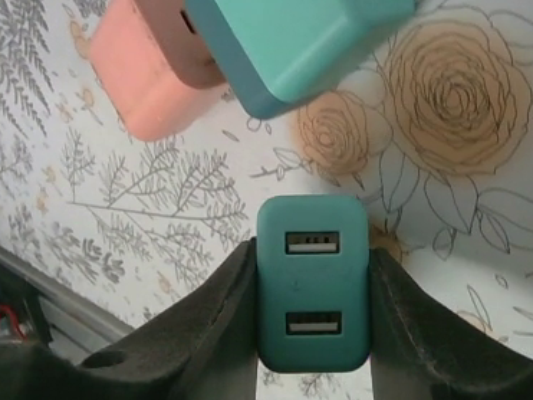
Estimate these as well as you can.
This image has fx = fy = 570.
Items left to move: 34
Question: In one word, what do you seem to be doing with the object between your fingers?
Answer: Grasping

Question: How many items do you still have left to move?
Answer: 34 items

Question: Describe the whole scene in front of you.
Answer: My dark gripper fingers are holding a teal block with two USB ports facing the camera. Beyond it, another teal block and a pink one sit near the top of the view. They are on a pale surface printed with line-drawn flowers, leaves and branches, with some of the flowers coloured orange.

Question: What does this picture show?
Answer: It shows a gripper holding a teal block with two USB ports above a floral-patterned surface, with a teal block and a pink block nearby.

